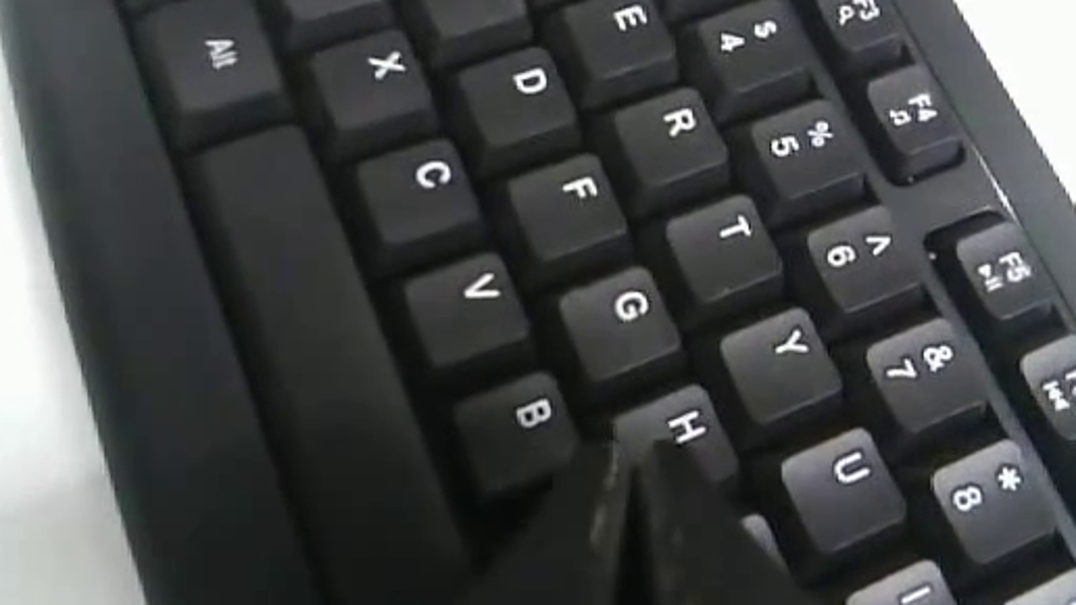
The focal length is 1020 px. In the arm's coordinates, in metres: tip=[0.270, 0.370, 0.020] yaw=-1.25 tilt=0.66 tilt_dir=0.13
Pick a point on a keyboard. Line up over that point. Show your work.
Keyboard: pixel (463, 151)
Going straight down, the gripper lands at: (613, 571)
Offset right in the image ≈ -0.022 m
Offset up in the image ≈ 0.059 m
Image right, in the arm's axes = (cos(yaw), sin(yaw)) = (cos(-1.25), sin(-1.25)) = (0.315, -0.949)
Image up, in the arm's axes = (-sin(yaw), cos(yaw)) = (0.949, 0.315)
Move = offset right · image right + offset up · image up = -0.022 · (0.315, -0.949) + 0.059 · (0.949, 0.315) = (0.049, 0.039) m
Goal = tip + move = (0.270, 0.370) + (0.049, 0.039) = (0.319, 0.409) m
Length of the move = √(0.049² + 0.039²) = 0.063 m
Lined up before moving (within 0.02 m)? 0.063 ≥ 0.02, so no
